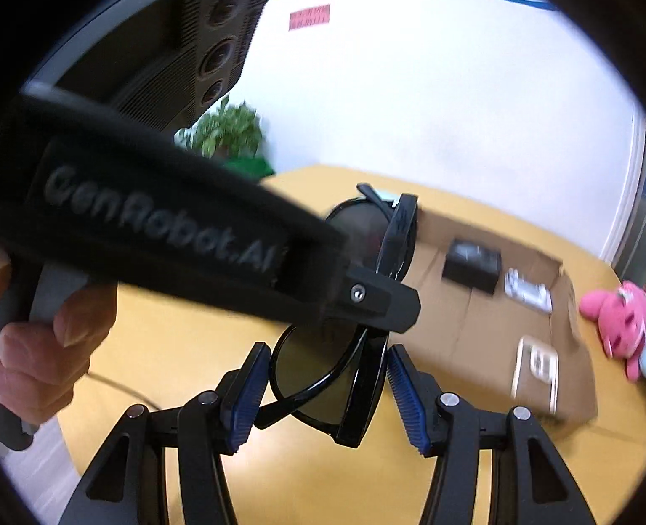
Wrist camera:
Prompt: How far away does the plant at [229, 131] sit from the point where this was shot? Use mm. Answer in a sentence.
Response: In this image, the depth of the plant at [229, 131] is roughly 1063 millimetres.

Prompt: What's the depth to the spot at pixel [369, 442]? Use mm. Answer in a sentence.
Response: The spot at pixel [369, 442] has a depth from the camera of 201 millimetres.

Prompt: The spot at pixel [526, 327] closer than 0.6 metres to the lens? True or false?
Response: True.

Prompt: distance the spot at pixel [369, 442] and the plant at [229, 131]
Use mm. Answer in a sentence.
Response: The spot at pixel [369, 442] and the plant at [229, 131] are 1278 millimetres apart.

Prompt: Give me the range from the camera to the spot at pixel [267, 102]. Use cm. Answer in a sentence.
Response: Seen from the camera, the spot at pixel [267, 102] lies at a depth of 112.5 centimetres.

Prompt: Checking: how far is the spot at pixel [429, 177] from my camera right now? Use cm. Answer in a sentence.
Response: In camera coordinates, the spot at pixel [429, 177] has a depth of 90.3 centimetres.

